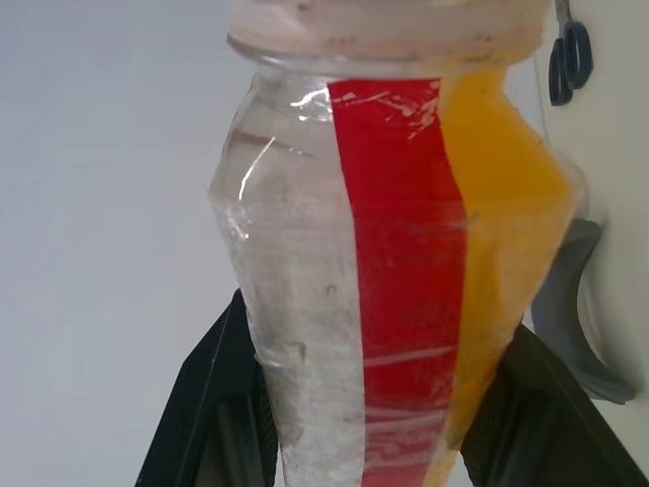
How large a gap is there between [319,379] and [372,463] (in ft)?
0.070

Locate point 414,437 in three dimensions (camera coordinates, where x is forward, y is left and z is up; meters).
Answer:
(0.066, -0.015, -0.033)

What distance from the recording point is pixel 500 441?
6.5 cm

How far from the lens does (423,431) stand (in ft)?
0.215

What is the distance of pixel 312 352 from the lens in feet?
0.199

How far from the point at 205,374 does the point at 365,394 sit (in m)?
0.025

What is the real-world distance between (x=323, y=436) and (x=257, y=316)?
0.081 feet

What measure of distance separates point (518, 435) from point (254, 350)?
4.5cm

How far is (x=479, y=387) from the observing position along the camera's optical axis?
6.4 cm

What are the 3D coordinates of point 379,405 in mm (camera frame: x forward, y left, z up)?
(63, -8, -26)

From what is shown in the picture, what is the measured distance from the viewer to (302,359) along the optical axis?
6.1cm

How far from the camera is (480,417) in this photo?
67 millimetres

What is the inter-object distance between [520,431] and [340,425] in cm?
2.9

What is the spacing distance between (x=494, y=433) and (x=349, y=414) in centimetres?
2.5

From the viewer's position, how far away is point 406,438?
6.6 centimetres

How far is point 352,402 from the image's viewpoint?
0.063m

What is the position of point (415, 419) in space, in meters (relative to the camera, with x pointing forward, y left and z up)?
(0.064, -0.014, -0.029)

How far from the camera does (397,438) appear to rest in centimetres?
6.6
